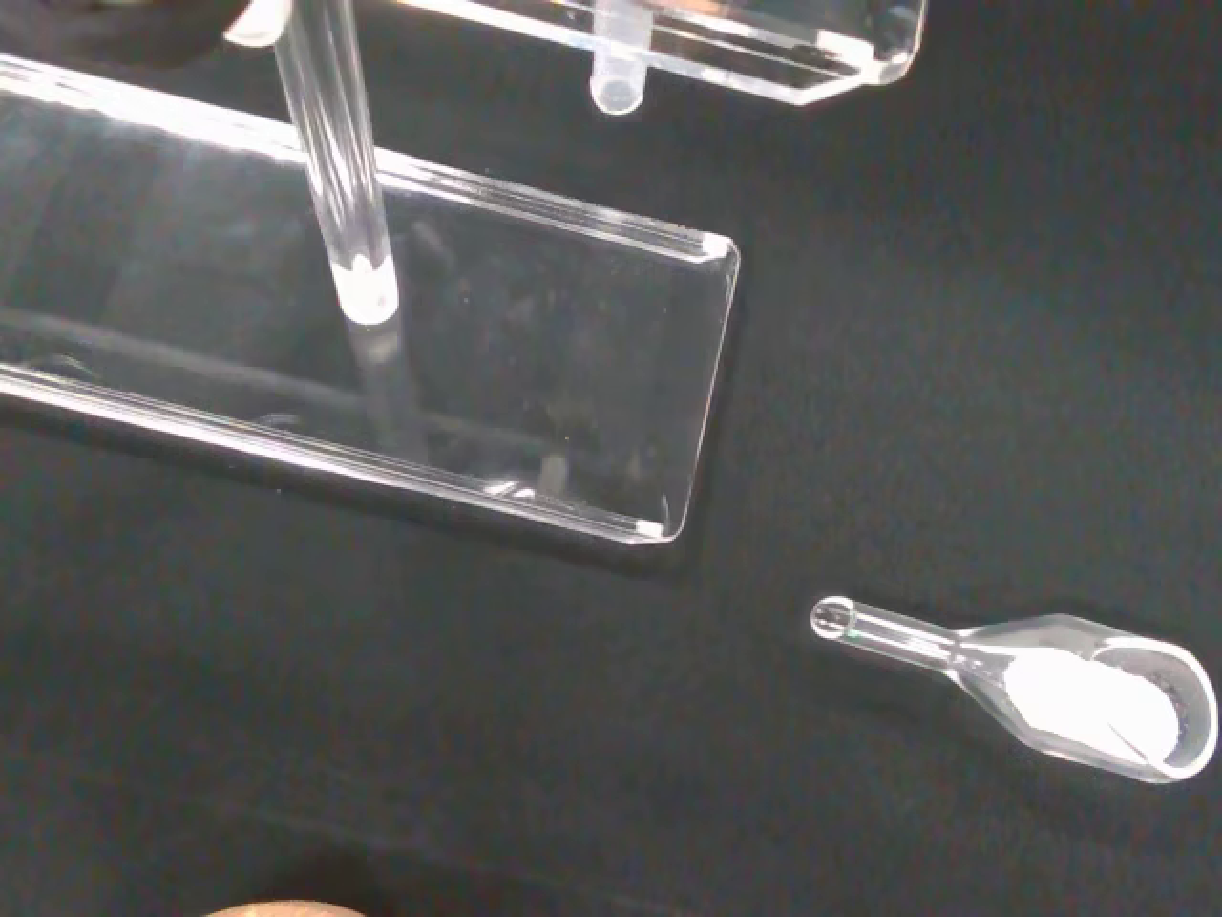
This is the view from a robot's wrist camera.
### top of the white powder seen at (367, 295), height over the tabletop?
About 31 millimeters

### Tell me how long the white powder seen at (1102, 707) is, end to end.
About 46 millimeters

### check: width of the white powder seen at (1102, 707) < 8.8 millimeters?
No

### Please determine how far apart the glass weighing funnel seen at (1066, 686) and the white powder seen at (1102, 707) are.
About 10 millimeters

